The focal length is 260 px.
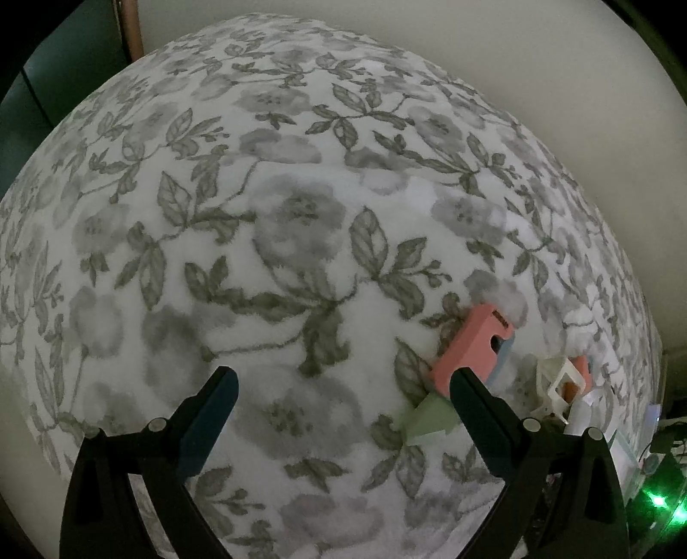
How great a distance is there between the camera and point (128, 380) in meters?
0.122

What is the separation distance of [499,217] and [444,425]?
17.3 centimetres

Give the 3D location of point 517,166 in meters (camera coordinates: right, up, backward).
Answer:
(0.210, 0.154, -0.236)

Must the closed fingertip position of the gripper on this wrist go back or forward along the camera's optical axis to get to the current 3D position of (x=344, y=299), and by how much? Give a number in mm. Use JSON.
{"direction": "forward", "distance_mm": 29}

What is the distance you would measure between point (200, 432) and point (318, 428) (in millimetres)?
82

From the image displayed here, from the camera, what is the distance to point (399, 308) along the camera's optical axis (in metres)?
0.165

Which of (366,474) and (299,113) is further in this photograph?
(299,113)

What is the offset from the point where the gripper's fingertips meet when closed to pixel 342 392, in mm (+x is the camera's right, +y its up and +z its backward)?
(1, -21, -15)

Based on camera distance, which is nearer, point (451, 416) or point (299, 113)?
point (451, 416)

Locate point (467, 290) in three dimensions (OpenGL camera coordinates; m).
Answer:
(0.092, 0.003, -0.177)

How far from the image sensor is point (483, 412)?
0.257 ft

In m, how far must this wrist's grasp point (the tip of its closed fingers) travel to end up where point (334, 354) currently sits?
0.020

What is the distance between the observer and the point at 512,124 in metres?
0.269

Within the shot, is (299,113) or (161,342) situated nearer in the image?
(161,342)

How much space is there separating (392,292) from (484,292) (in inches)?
3.05

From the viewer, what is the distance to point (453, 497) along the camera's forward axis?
0.136 meters

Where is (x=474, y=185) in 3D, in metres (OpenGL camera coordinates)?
(0.123, 0.102, -0.209)

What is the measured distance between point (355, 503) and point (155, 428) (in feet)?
0.425

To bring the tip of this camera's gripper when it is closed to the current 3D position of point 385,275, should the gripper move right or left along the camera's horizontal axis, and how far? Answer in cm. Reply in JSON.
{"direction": "right", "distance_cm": 2.8}

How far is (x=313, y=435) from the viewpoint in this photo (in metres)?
0.136

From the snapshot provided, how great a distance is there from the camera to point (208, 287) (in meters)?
0.147

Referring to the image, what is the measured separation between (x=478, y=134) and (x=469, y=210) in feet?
0.459

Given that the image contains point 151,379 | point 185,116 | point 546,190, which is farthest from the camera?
point 546,190

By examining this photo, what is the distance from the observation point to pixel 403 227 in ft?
0.591

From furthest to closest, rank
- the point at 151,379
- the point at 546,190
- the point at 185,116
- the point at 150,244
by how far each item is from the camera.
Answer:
the point at 546,190 > the point at 185,116 > the point at 150,244 > the point at 151,379

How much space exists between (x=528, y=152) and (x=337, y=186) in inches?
11.55

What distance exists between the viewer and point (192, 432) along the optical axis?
0.213 feet
